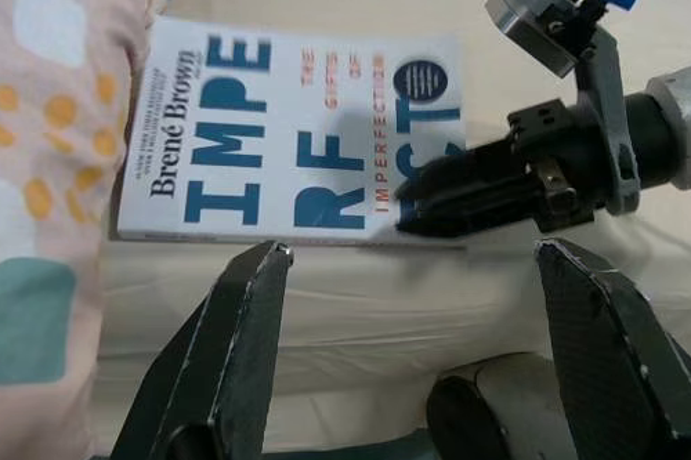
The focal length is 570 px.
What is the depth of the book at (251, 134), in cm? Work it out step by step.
True size: about 18.8 cm
Edges: (134, 127), (459, 149)
Size in the image = sqrt((459 - 134)^2 + (149 - 127)^2) = 326 px
Depth = focal length * true size / size in the image = 570 * 18.8 / 326 = 32.9 cm
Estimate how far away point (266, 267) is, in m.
0.095
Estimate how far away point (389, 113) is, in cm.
34.8
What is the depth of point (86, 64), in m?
0.264
